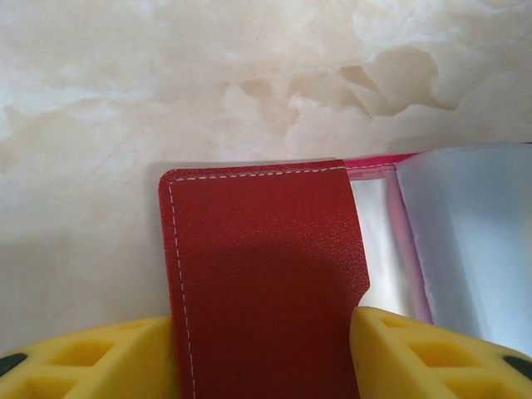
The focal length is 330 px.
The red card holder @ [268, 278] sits 1.3 cm from the gripper's fingertips.
